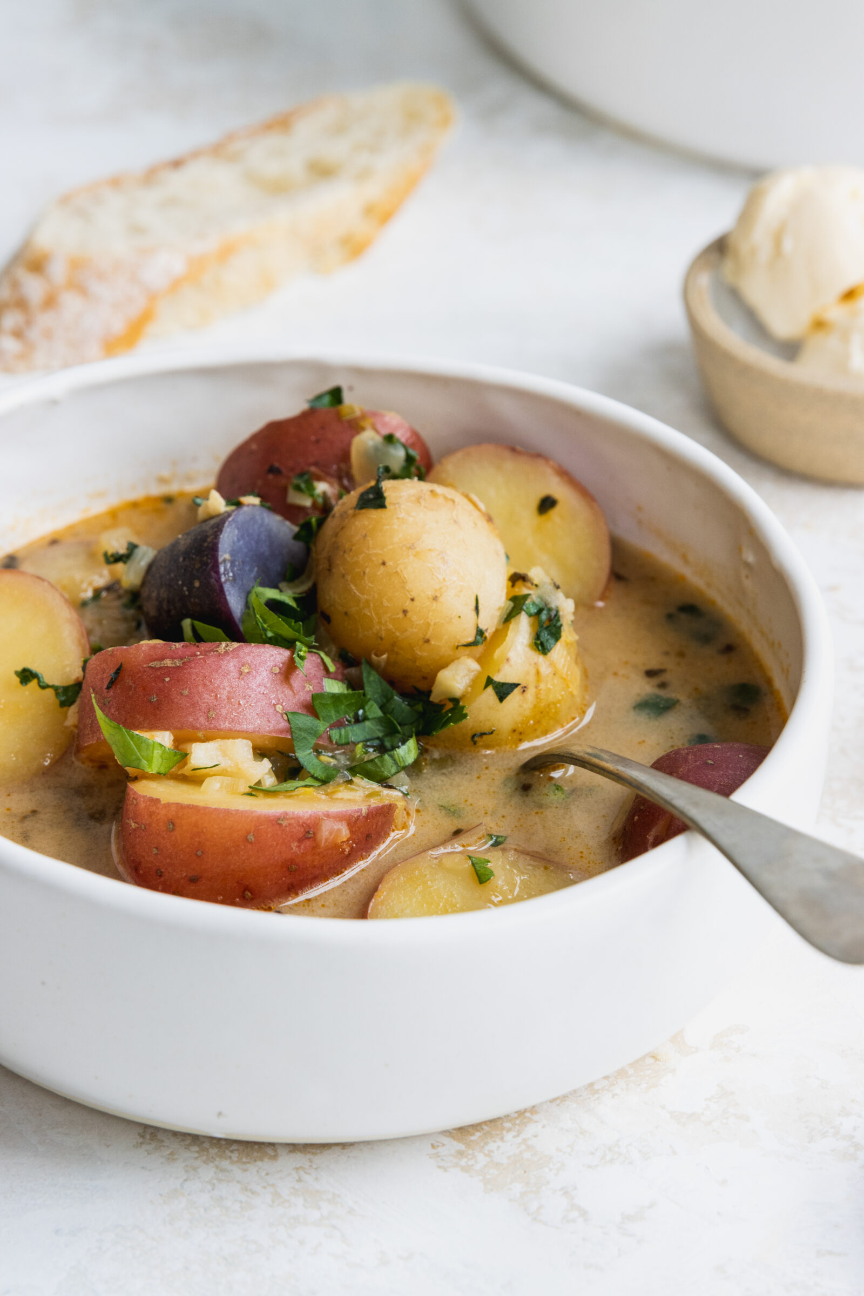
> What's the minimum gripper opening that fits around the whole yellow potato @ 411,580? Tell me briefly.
Just about 3.3 cm.
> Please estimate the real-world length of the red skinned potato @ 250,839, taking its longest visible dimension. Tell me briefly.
Estimated 4.6 cm.
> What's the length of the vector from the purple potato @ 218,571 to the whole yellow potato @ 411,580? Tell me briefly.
They're about 3.4 cm apart.
